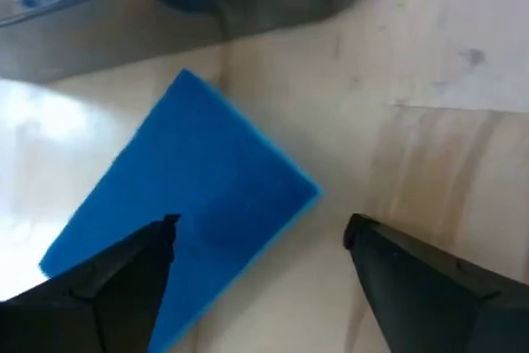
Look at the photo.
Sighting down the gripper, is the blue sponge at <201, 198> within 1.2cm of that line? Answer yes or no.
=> no
